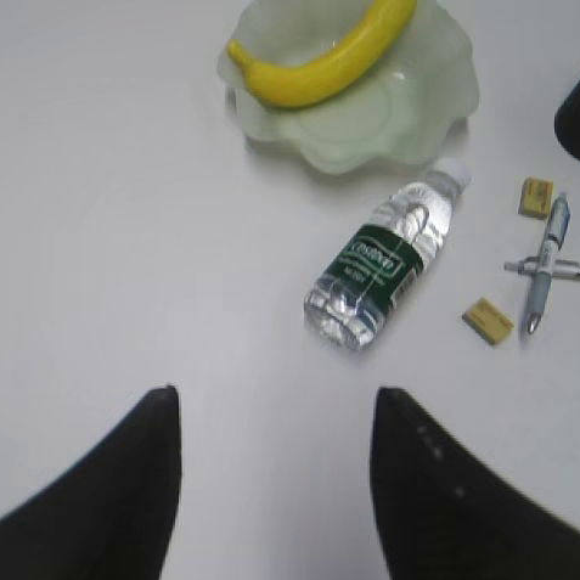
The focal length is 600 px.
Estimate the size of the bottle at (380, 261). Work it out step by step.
Physical size: about 17.5 cm
Edges: (326, 335), (455, 161)
Size in the image = sqrt((455 - 326)^2 + (335 - 161)^2) = 217 px
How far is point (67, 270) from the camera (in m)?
0.491
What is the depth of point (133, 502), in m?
0.085
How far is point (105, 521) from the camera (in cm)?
7.3
